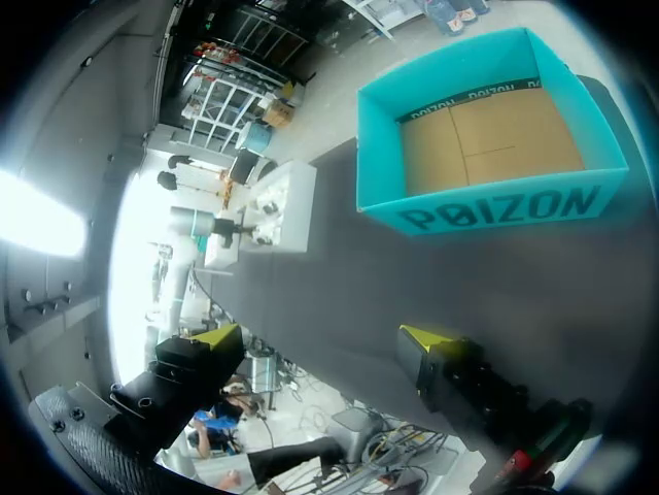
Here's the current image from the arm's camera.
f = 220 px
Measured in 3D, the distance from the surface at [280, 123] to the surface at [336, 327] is 332.1cm.
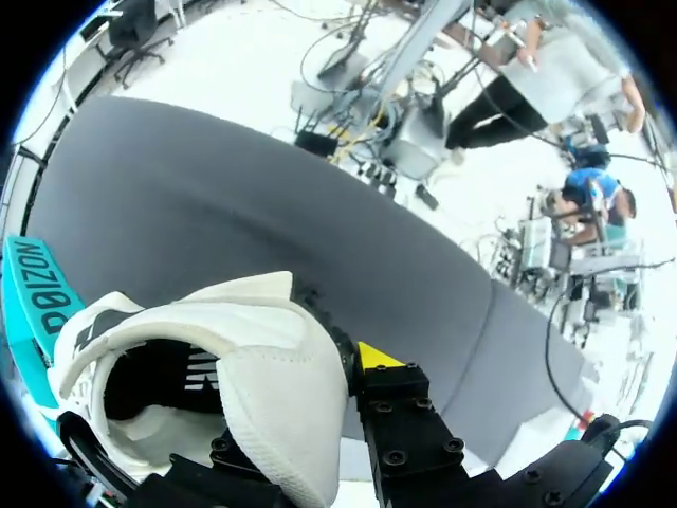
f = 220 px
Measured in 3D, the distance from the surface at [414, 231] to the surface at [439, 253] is 5.7cm.
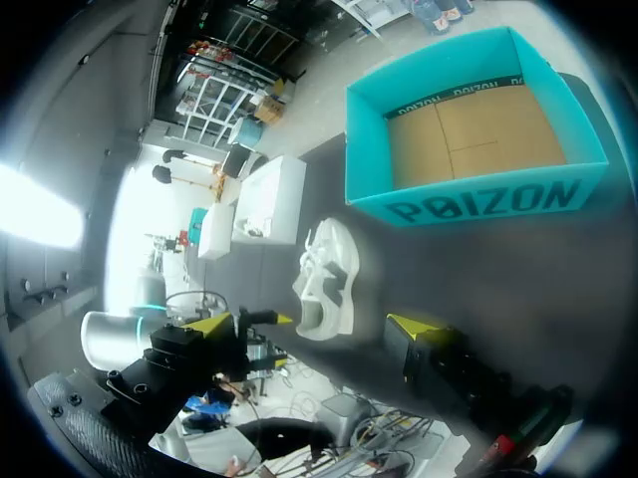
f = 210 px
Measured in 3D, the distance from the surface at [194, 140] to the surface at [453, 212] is 539.7cm.
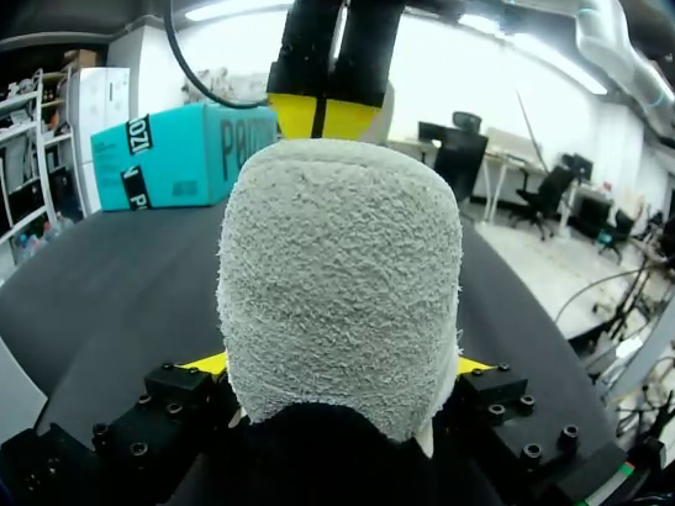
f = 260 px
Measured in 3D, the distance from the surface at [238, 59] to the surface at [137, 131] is 320.5cm.
